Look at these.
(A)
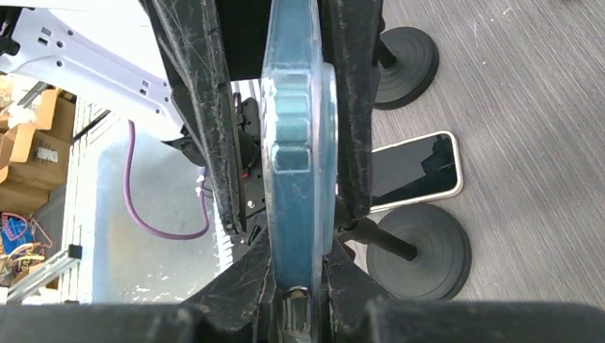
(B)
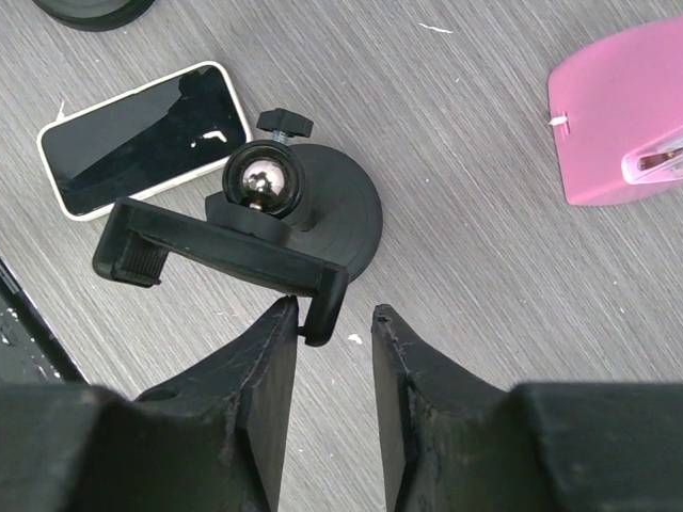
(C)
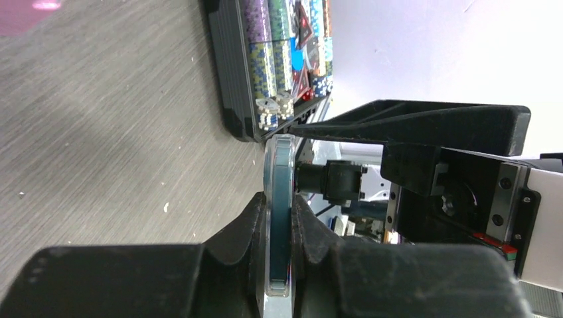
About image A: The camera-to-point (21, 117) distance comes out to 284 centimetres.
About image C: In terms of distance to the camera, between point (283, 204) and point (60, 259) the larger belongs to point (283, 204).
